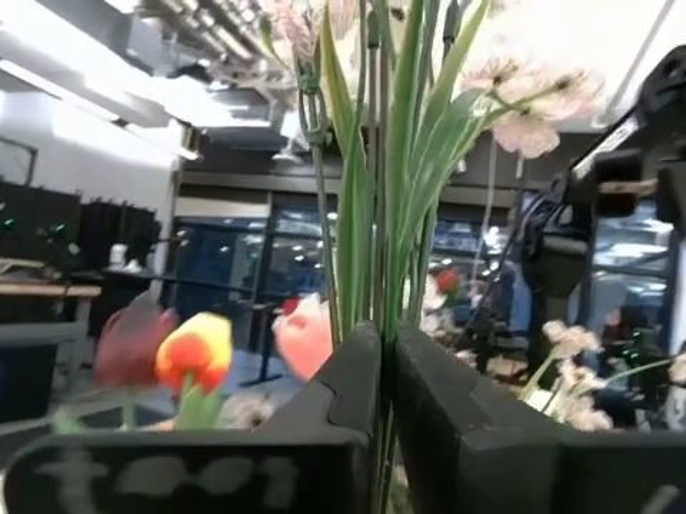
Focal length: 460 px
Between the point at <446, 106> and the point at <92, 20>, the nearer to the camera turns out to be the point at <446, 106>.
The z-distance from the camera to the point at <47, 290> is 3.05 metres.
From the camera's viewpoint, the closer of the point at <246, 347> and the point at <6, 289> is the point at <6, 289>.
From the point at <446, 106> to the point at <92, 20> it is 3.93 metres.
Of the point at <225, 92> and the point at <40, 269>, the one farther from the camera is the point at <225, 92>.
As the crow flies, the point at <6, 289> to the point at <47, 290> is 0.25 metres.
